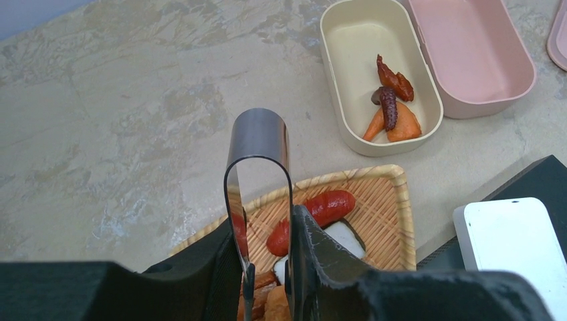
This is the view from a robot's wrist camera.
**Quick sanity check: the spot at pixel <297, 111> more than 20 centimetres out from the camera? Reply YES or NO.**
YES.

**Checking: how far is the spot at pixel <91, 55> from my camera right now, in centimeters?**
39.7

**Between the spot at pixel <366, 204> and the spot at pixel <352, 149>, which is further from where the shot was taken?**
spot at pixel <352, 149>

**What's the camera depth reading for the spot at pixel <79, 195>, in centimeters?**
33.2

**Between the spot at pixel <88, 26> and the spot at pixel <438, 45>, what's closest to the camera?**
spot at pixel <438, 45>

**Estimate the distance that separates the spot at pixel <88, 26> and the spot at pixel <297, 111>. In centimeters, please.**
33.8

**Estimate, in the real 3D scene, the distance from the spot at pixel <91, 55> to the spot at pixel <366, 204>. In centimeters, please.**
41.7

